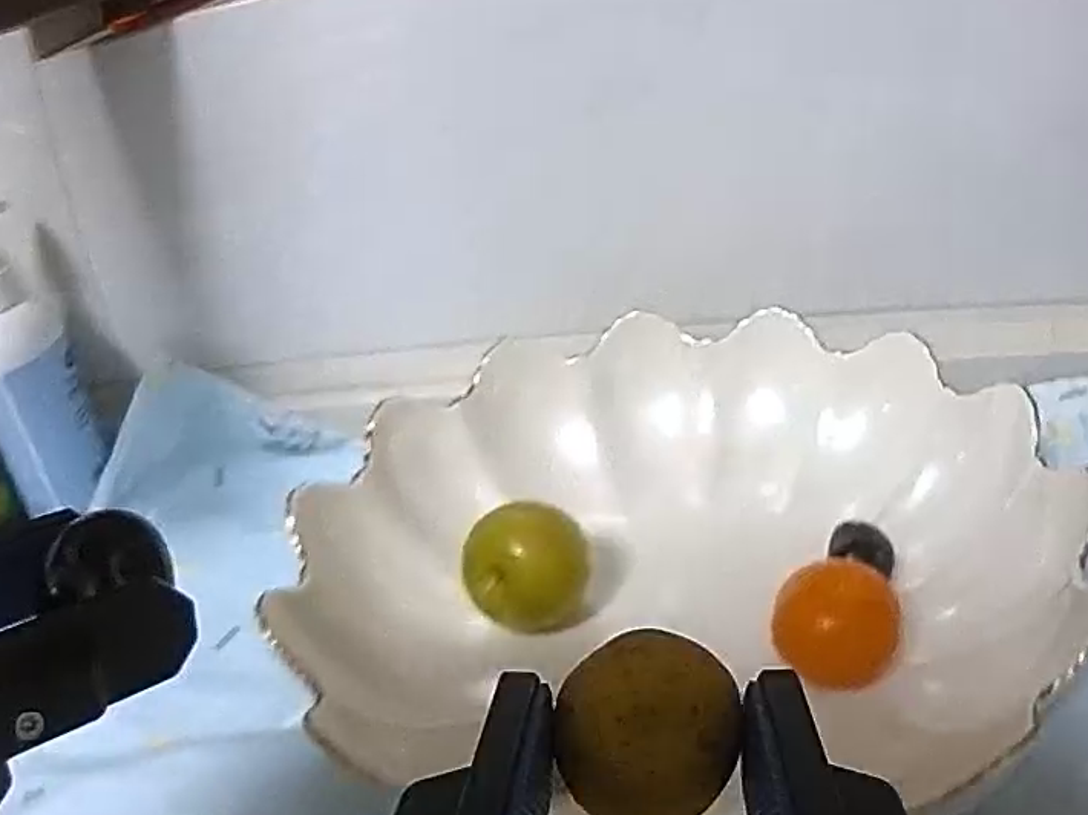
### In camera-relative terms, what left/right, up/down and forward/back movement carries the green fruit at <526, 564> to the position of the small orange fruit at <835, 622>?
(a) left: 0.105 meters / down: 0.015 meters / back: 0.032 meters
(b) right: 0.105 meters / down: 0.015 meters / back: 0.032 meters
b

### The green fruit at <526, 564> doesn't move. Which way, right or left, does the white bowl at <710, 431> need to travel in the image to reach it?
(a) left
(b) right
a

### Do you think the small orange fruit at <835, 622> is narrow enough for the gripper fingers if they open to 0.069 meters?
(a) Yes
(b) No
a

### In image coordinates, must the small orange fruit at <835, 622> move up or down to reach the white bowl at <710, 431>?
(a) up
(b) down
a

